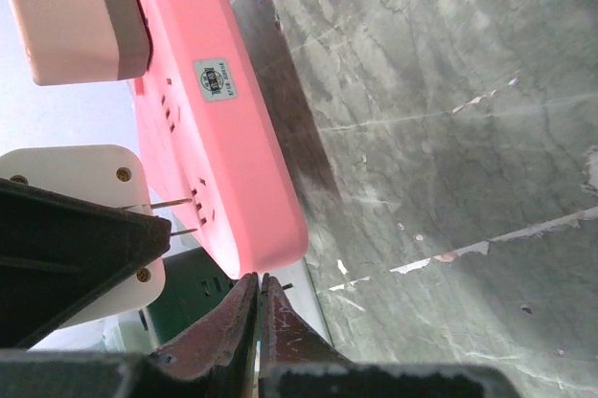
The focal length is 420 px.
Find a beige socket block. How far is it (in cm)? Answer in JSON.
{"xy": [84, 35], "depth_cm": 16.7}
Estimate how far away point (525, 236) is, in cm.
10.4
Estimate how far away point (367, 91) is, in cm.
14.3
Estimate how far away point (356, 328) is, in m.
0.203
